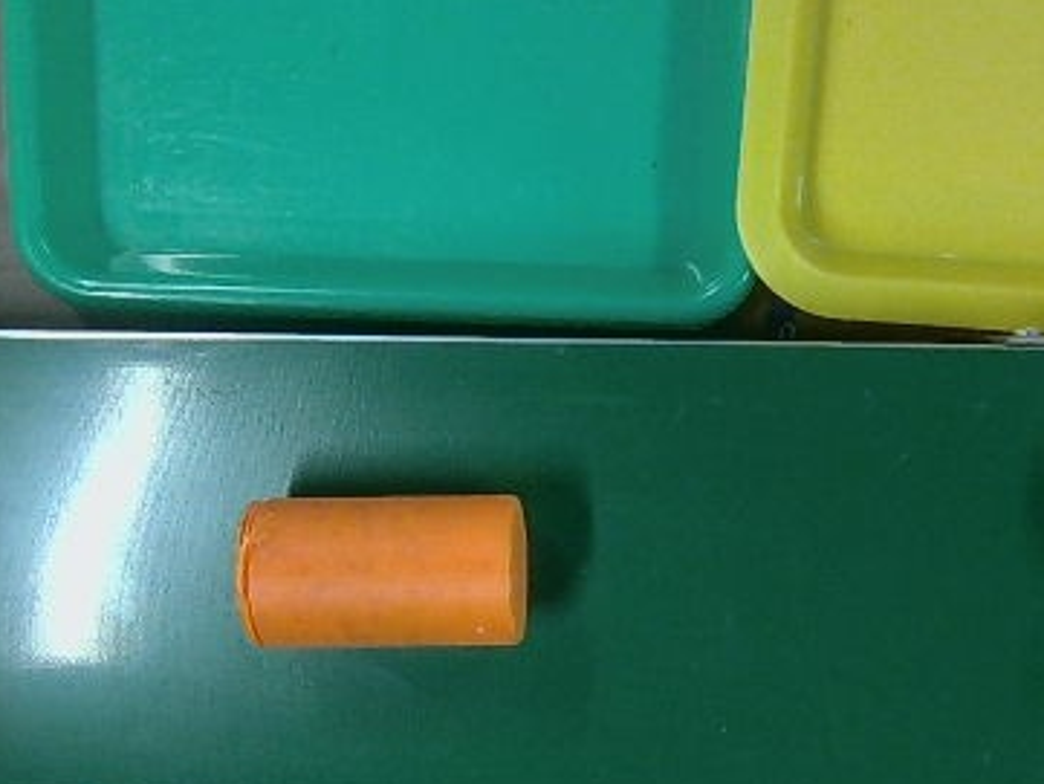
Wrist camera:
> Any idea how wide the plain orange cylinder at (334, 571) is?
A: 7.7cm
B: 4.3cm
B
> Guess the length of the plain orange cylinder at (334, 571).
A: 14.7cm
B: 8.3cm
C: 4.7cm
B
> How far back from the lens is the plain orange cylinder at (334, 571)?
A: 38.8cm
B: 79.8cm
A
